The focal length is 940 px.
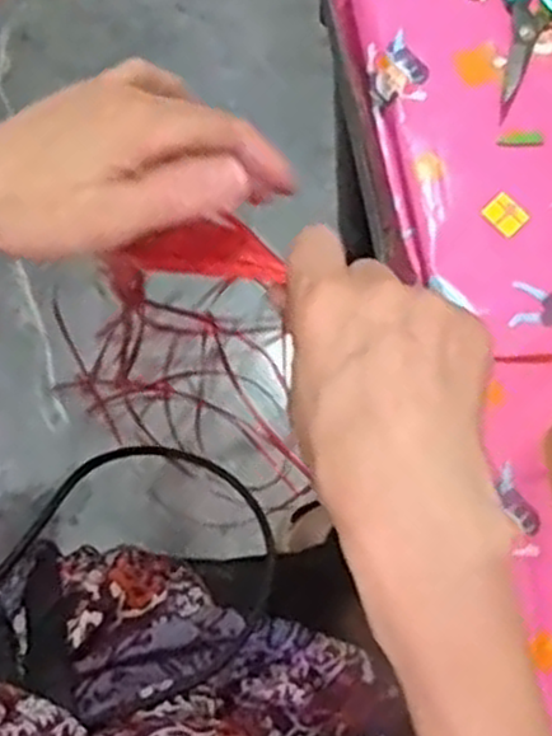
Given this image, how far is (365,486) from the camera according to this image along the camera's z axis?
0.298 meters

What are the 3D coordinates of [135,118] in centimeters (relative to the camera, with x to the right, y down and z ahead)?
(-5.5, -9.8, 36.7)

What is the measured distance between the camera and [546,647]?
1.471ft

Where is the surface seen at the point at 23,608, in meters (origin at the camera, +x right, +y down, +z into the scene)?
(-0.147, 0.140, 0.576)

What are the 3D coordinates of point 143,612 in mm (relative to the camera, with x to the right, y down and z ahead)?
(-76, 140, 565)

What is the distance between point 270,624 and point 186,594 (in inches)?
2.25

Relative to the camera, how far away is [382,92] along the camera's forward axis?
1.697ft

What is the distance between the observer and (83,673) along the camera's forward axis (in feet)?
1.674

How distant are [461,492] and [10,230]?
19.3cm

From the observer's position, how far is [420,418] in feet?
0.997

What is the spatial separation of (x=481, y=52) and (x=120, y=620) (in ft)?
1.258

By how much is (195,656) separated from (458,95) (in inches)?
13.70

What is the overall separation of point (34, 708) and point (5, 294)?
906 mm

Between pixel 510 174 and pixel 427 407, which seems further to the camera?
pixel 510 174

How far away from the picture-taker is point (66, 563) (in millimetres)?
615

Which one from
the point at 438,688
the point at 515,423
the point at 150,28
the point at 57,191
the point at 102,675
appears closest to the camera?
the point at 438,688

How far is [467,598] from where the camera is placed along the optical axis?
28.8cm

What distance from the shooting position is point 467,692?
29.1 cm

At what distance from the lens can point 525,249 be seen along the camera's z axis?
1.606ft

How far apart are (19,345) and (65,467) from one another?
0.567 feet

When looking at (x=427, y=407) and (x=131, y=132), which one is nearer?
(x=427, y=407)

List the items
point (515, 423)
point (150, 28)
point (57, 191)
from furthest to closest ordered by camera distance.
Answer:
point (150, 28) > point (515, 423) > point (57, 191)

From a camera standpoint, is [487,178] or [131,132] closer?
[131,132]
